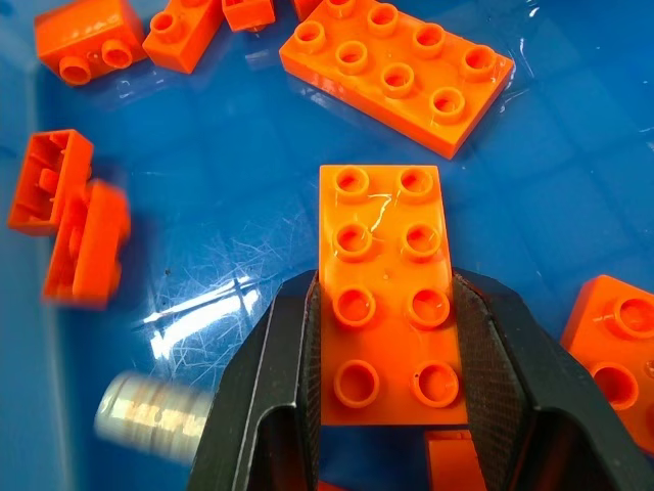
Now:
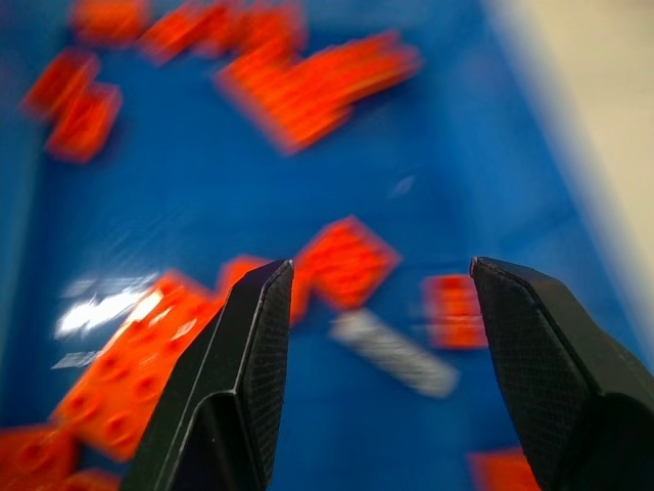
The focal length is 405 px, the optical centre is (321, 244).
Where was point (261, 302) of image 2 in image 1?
on the gripper
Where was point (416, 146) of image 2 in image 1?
out of view
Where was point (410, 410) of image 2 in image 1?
out of view
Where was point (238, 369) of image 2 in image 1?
on the gripper
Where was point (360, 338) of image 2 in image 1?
out of view
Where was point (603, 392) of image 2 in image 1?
on the gripper
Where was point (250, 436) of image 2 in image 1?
on the gripper
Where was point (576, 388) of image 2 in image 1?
on the gripper
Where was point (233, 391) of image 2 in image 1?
on the gripper
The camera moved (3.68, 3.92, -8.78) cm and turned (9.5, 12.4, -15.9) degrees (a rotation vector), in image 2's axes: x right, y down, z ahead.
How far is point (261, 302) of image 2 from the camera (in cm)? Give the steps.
Match in image 1: it moves with the camera, so can't triangulate
Estimated depth ≈ 7.4 cm
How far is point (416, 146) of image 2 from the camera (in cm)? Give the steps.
Match in image 1: out of view, so can't triangulate
Estimated depth ≈ 22.3 cm
